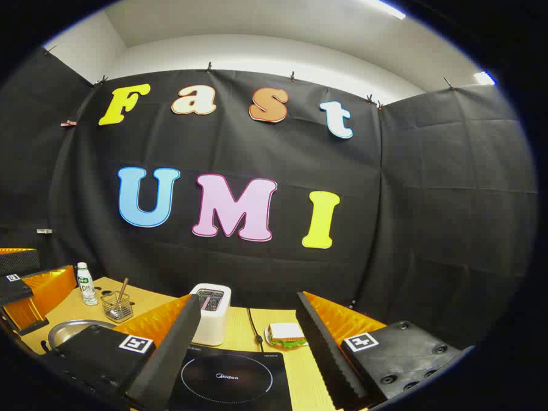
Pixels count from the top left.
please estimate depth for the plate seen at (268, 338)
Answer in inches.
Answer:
roughly 20.4 in
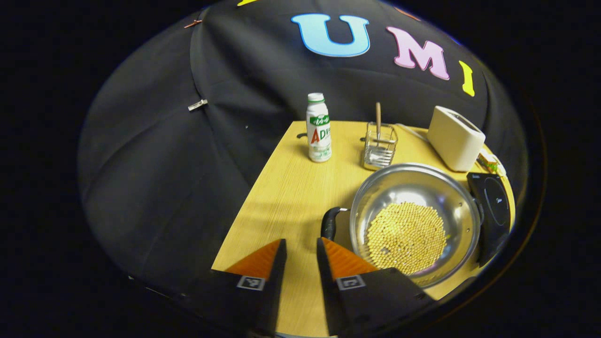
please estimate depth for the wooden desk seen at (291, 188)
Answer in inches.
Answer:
roughly 12.6 in
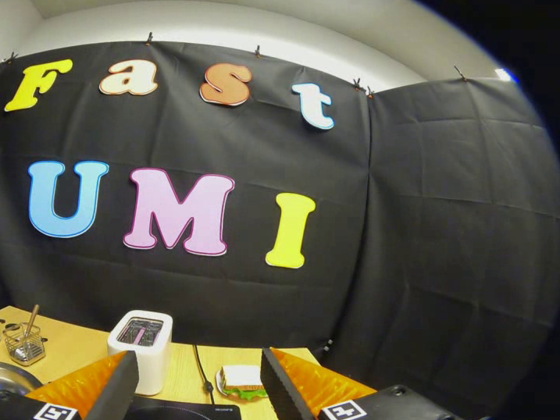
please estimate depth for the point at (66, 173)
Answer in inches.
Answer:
roughly 27.6 in
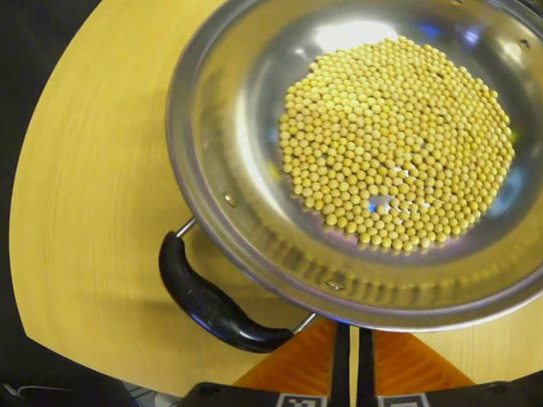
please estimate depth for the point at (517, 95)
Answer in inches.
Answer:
roughly 6.0 in
